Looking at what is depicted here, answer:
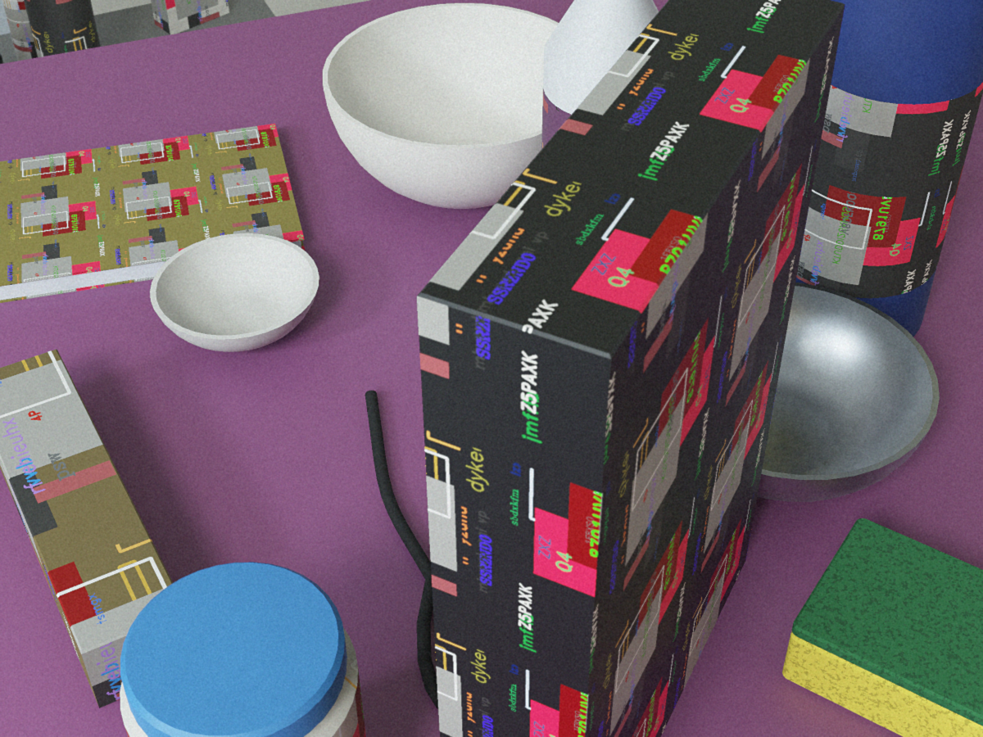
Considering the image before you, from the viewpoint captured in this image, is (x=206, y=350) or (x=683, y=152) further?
(x=206, y=350)

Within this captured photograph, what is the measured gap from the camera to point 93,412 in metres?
0.73

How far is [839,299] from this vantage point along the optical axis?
2.369ft

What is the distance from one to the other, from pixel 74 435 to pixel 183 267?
0.15 m

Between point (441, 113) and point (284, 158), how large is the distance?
4.10 inches

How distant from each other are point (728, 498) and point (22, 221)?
1.560 feet

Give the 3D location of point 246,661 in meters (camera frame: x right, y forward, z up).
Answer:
(-0.082, 0.473, -0.097)

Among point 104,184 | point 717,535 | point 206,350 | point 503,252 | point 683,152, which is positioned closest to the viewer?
point 503,252

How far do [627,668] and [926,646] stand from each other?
0.16 metres

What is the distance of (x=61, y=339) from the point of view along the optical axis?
2.523ft

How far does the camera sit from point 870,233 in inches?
27.61

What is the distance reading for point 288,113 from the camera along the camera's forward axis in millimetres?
934

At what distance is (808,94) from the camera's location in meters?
0.45

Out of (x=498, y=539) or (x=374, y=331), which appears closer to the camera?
(x=498, y=539)

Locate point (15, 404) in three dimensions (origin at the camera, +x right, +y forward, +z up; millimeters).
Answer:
(-225, 675, -17)

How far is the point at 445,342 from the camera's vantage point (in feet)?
1.18

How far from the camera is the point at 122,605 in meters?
0.59

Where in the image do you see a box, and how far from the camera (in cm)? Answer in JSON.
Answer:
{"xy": [76, 515], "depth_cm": 62.3}
